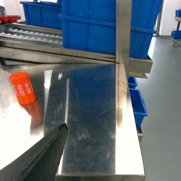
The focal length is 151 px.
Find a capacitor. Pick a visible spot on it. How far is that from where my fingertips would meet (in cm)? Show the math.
Where the fingertips would meet: pixel (126, 127), depth: about 10.1 cm
Capacitor: pixel (23, 88), depth: about 41.1 cm
Forward = object depth - fingertip depth = 41.1 - 10.1 = 31.0 cm
Right of the fingertips: about -25.7 cm
Down from the fingertips: about -3.7 cm
Distance = sqrt(forward^2 + right^2 + down^2) = sqrt(31.0^2 + (-25.7)^2 + (-3.7)^2) = 40.4 cm
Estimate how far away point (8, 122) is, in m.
0.371
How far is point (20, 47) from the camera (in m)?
0.745
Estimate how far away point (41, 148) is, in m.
0.076
